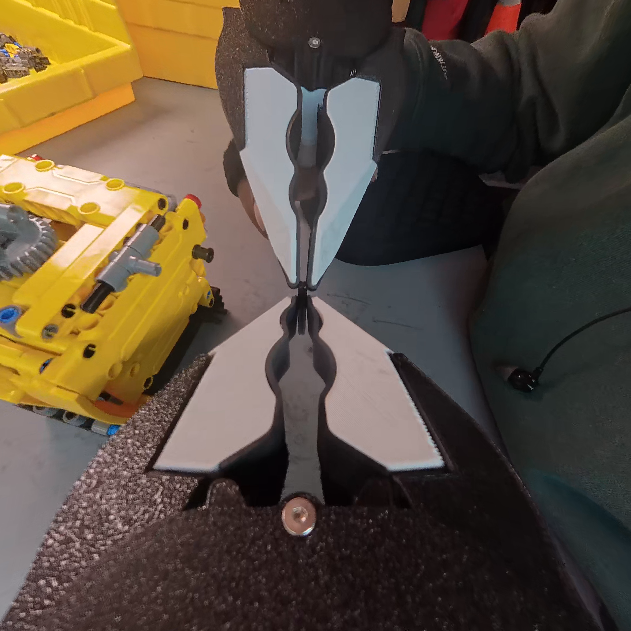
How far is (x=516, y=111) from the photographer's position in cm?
29.0

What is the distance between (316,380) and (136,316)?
0.116m

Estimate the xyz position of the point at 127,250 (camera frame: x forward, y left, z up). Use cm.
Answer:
(10.3, 6.6, 2.2)

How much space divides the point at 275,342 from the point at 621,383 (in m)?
0.157

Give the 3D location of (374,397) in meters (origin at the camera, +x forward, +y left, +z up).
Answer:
(0.080, -0.016, -0.023)

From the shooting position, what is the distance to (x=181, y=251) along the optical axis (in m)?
0.131

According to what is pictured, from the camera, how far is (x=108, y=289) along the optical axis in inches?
3.84

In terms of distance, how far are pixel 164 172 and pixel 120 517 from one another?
0.316m

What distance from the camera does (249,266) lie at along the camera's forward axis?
24.0cm

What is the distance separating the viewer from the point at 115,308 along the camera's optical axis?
10.1 centimetres

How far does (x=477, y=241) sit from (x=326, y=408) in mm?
258

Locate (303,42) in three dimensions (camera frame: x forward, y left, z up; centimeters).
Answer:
(14.3, 0.6, 12.4)

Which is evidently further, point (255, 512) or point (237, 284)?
point (237, 284)

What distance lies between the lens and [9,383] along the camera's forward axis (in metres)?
0.094

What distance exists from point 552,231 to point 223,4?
37.6 cm

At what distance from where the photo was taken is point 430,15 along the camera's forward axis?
831 mm

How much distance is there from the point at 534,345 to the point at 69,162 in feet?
1.354

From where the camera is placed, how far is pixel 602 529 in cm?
13.5

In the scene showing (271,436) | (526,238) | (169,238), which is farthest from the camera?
(526,238)

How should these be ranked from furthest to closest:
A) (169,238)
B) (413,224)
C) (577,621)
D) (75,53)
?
(75,53) > (413,224) > (169,238) > (577,621)

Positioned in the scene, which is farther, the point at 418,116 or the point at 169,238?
the point at 418,116

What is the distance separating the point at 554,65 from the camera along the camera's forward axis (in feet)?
0.856

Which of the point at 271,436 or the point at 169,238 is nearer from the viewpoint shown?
the point at 271,436
